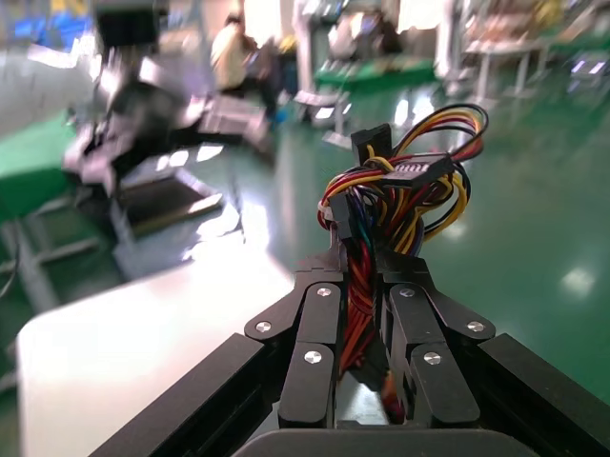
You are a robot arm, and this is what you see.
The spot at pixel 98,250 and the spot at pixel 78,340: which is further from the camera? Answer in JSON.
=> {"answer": "spot at pixel 98,250"}
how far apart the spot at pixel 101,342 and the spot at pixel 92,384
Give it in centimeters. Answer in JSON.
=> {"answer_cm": 11.3}
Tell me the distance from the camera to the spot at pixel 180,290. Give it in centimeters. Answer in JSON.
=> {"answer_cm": 99.1}
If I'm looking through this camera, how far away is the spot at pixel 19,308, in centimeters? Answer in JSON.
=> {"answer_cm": 201.8}
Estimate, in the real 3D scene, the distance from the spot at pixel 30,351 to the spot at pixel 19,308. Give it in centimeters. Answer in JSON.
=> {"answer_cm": 140.0}
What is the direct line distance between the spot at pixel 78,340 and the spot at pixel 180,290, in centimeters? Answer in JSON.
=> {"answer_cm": 22.5}
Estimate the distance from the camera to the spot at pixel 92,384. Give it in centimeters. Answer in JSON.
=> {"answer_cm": 77.2}
